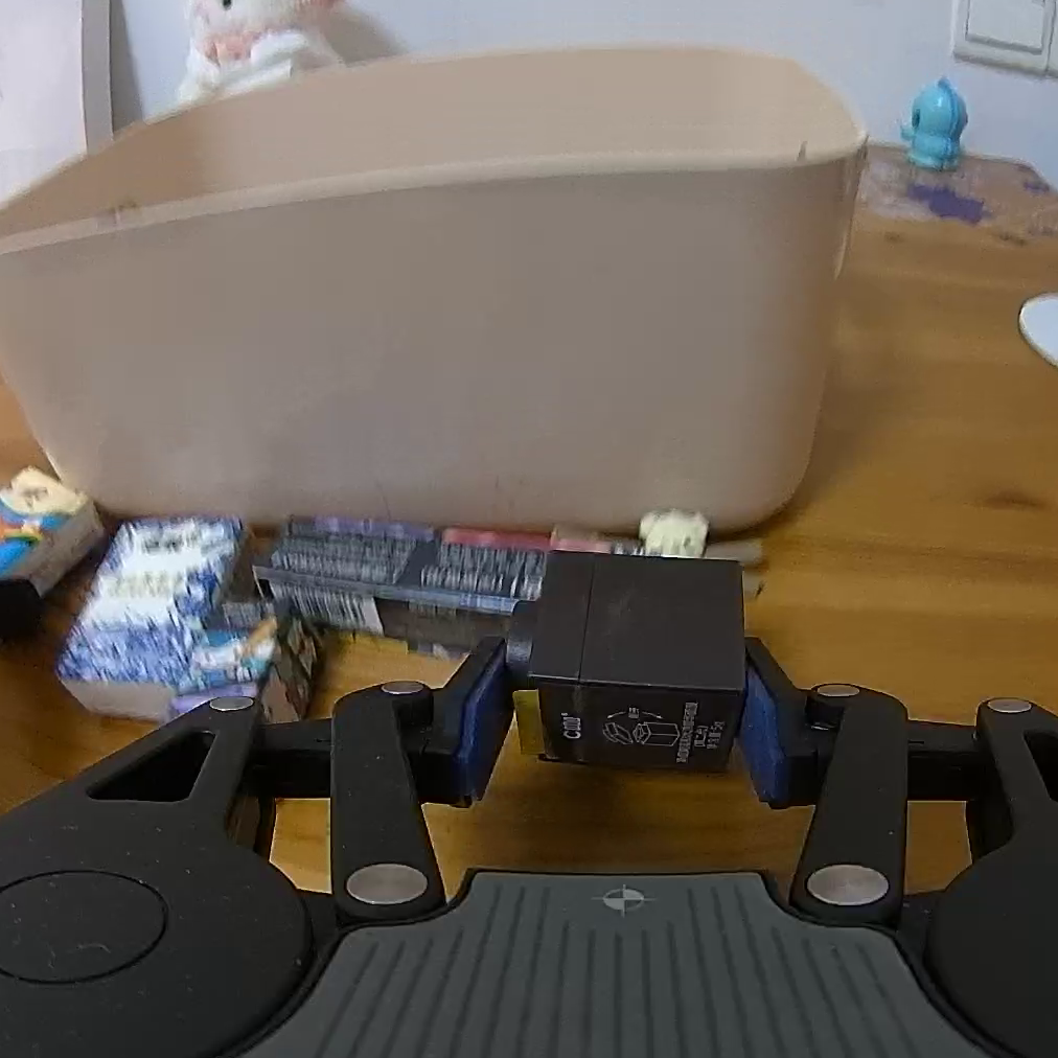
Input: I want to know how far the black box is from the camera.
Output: approx. 4.7 inches
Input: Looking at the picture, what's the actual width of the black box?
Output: approx. 1.3 inches
